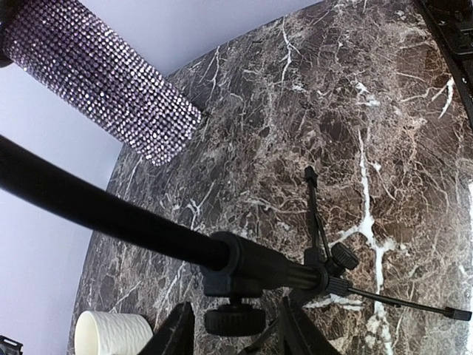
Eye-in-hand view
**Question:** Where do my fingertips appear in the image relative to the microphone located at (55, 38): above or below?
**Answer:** Below

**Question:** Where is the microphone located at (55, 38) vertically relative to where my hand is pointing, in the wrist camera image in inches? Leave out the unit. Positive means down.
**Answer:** -4.2

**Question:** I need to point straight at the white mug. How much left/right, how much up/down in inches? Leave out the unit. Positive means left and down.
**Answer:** +6.0, +7.1

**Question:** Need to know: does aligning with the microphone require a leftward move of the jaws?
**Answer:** Yes

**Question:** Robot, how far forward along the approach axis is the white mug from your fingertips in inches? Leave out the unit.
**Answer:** 3.2

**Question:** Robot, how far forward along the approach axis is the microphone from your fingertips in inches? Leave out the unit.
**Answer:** 0.7

